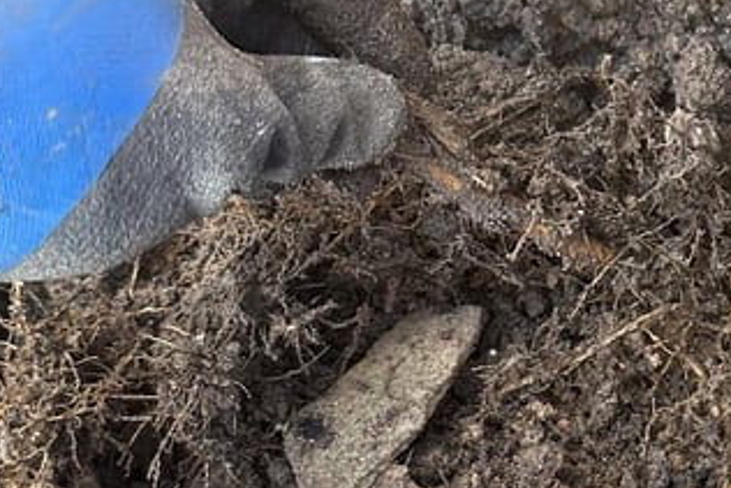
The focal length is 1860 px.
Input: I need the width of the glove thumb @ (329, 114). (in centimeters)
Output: 2.7
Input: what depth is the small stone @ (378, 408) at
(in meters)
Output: 0.500
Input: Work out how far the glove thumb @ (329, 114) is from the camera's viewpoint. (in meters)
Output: 0.444
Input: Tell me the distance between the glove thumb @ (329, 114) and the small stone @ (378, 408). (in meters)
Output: 0.096
